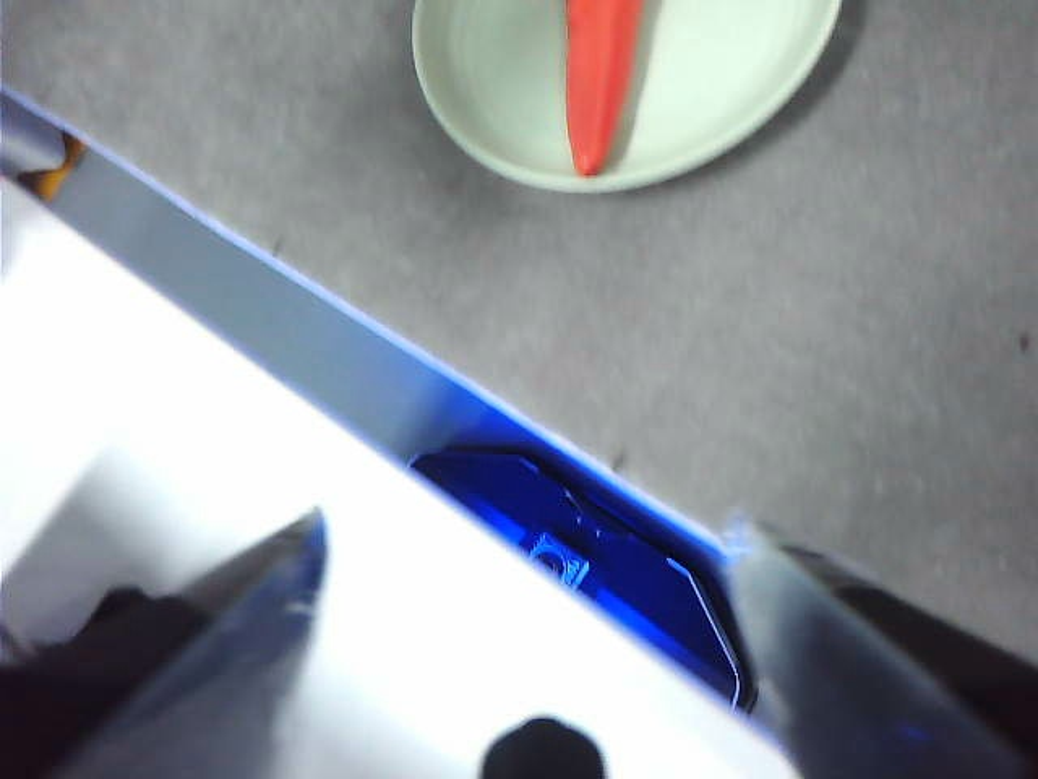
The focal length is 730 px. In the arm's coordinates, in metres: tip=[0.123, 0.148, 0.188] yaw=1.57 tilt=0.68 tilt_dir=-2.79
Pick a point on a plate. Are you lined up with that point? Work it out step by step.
Plate: at (485, 98)
Going straight down, the gripper lands at: (644, 559)
Gap right in the picture ≈ -0.072 m
Gap up in the picture ≈ 0.227 m
Picture right, in the arm's axes = (cos(yaw), sin(yaw)) = (cos(1.57), sin(1.57)) = (0.001, 1.000)
Picture up, in the arm's axes = (-sin(yaw), cos(yaw)) = (-1.000, 0.001)
Move = gap right * picture right + gap up * picture up = -0.072 * (0.001, 1.000) + 0.227 * (-1.000, 0.001) = (-0.227, -0.072) m
Target = tip + move = (0.123, 0.148) + (-0.227, -0.072) = (-0.104, 0.076) m
Length of the move = sqrt((-0.227)^2 + (-0.072)^2) = 0.238 m
Lined up (within 0.02 m)? 0.238 >= 0.02, so no
